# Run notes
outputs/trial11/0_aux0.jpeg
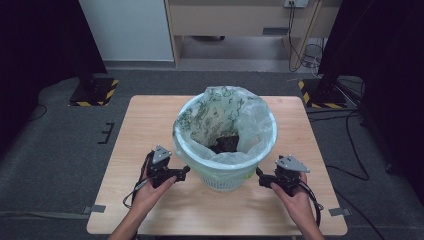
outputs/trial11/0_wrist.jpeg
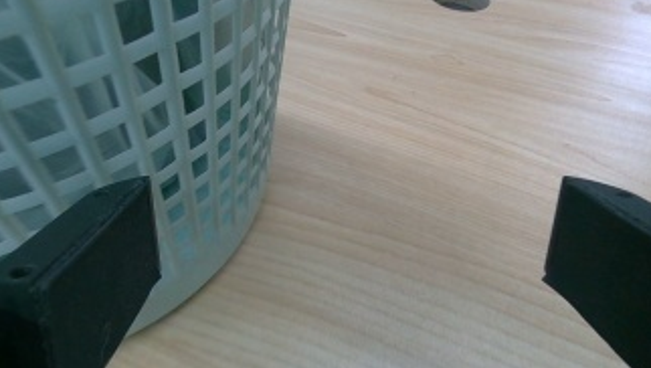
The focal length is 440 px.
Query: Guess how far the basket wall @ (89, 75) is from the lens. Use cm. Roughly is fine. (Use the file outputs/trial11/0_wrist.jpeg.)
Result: Approximately 9cm
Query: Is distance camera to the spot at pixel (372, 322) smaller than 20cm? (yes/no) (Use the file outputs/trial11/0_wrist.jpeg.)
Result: Yes
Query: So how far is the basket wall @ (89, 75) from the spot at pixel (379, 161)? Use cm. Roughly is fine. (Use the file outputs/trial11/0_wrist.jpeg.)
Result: Approximately 16cm
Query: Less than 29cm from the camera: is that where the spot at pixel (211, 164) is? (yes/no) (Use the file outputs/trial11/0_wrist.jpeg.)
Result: Yes
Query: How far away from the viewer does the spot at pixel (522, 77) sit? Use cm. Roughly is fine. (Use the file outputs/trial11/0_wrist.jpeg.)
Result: Approximately 29cm
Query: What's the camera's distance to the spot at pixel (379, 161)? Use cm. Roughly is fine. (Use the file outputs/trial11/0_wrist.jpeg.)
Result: Approximately 23cm
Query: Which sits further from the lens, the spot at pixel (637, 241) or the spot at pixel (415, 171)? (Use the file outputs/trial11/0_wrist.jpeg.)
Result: The spot at pixel (415, 171)
